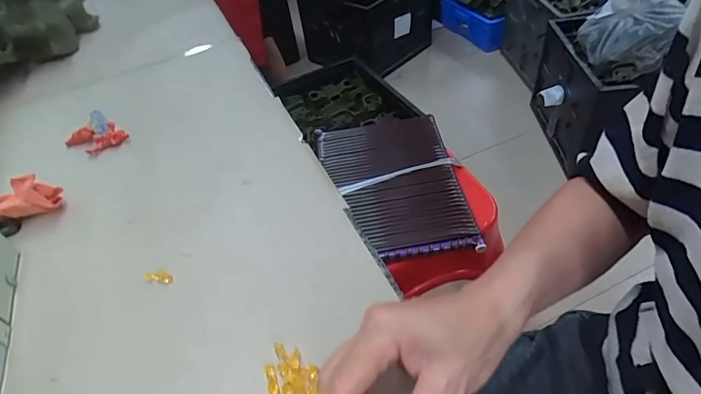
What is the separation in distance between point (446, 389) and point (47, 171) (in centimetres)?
48.5

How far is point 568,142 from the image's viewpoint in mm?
1305

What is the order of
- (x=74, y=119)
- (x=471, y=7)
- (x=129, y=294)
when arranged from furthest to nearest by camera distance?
(x=471, y=7) > (x=74, y=119) > (x=129, y=294)

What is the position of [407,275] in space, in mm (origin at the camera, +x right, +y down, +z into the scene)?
(88, 121, 652)

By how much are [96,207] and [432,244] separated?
421 millimetres

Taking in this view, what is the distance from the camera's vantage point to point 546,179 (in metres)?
1.400

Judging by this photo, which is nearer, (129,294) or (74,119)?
(129,294)

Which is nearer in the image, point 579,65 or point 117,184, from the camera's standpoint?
point 117,184

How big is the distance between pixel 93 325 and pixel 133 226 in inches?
3.90

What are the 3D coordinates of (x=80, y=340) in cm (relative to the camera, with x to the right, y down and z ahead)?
(-21.3, 11.3, 33.5)

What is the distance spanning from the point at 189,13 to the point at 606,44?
1056mm

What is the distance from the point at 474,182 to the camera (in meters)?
0.707

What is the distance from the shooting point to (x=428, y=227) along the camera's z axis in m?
0.627

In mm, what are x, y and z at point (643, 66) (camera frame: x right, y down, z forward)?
(754, -335, 1091)

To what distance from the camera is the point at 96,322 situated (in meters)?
0.345

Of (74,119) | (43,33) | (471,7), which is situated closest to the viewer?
(74,119)

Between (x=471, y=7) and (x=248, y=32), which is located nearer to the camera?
(x=248, y=32)

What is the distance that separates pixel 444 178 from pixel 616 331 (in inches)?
14.60

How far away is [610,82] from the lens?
1.110m

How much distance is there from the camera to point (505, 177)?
1406 millimetres

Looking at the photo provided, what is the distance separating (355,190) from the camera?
0.700 m

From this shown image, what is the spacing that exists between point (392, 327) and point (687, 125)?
0.678 ft

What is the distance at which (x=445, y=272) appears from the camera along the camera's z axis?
67.1 centimetres
